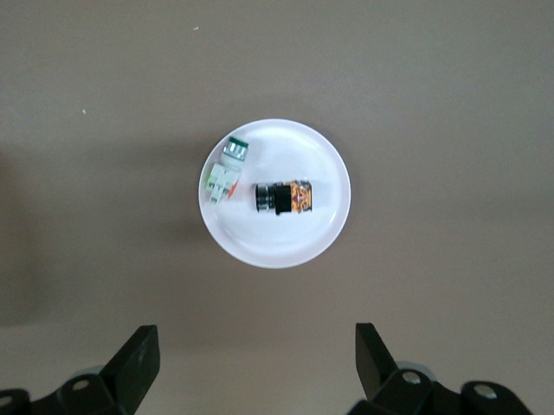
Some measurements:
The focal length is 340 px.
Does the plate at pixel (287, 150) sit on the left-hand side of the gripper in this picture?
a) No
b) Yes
a

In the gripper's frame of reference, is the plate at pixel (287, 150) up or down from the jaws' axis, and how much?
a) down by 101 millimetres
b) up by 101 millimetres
b

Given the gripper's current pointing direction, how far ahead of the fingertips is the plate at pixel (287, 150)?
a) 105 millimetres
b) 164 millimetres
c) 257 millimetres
c

